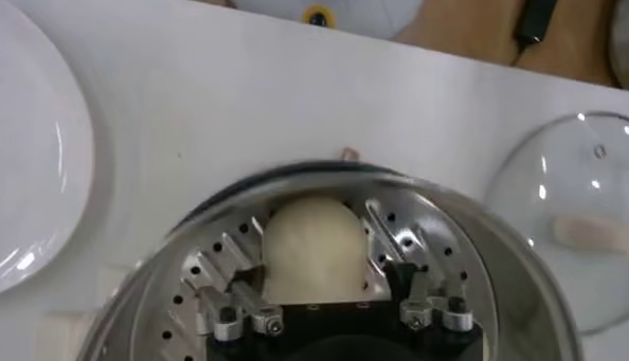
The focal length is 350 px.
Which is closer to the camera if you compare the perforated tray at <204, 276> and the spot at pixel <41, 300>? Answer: The perforated tray at <204, 276>.
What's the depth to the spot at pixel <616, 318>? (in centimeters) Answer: ~47.3 centimeters.
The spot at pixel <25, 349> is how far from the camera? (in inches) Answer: ~15.0 inches.
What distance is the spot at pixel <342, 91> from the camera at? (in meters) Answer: ~0.393 meters.
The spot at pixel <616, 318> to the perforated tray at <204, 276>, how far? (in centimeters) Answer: ~55.2 centimeters.
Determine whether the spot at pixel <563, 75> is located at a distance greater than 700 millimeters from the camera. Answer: Yes.
